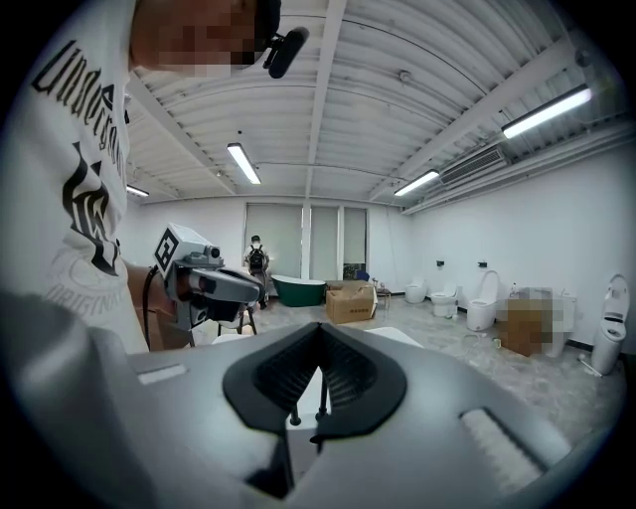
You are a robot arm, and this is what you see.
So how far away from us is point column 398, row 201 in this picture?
13.0 ft
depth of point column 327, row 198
13.5 ft
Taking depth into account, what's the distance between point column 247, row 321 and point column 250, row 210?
11.0 ft
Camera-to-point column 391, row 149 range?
6.7 ft
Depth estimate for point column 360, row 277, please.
12.9 ft
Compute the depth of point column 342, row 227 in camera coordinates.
13.8 ft
